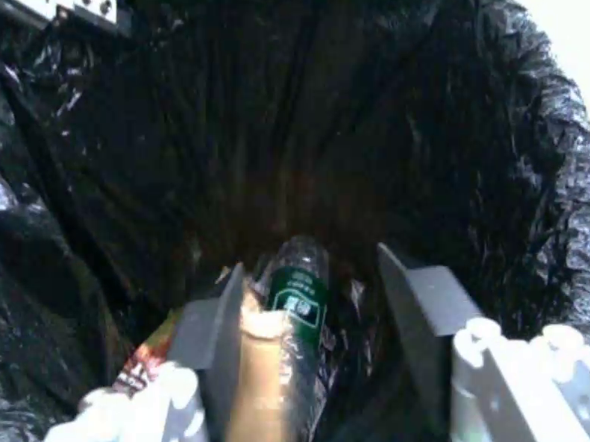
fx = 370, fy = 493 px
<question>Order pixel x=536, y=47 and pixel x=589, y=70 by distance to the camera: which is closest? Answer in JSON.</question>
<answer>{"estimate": "pixel x=536, y=47"}</answer>
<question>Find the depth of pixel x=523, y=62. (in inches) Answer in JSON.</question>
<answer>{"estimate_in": 7.0}</answer>
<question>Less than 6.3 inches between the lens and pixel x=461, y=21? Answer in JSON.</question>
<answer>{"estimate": false}</answer>
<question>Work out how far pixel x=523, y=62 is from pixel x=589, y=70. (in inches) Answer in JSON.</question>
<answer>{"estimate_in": 31.1}</answer>
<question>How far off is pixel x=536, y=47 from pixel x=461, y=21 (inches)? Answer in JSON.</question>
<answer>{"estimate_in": 1.7}</answer>
